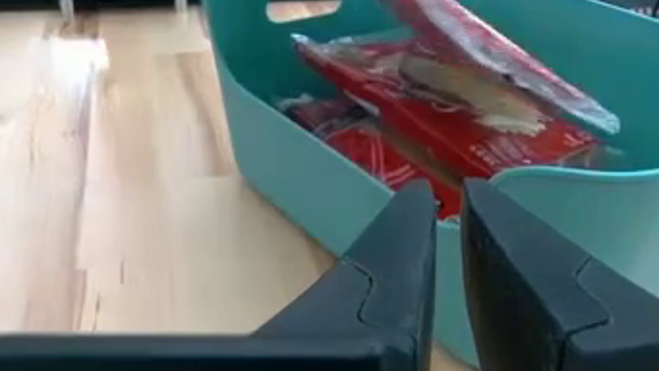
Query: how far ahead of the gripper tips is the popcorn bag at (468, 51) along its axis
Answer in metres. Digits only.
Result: 0.203
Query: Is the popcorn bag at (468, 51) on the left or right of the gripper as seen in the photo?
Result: right
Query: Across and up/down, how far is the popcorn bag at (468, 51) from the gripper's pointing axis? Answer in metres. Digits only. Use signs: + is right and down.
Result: (0.025, 0.034)
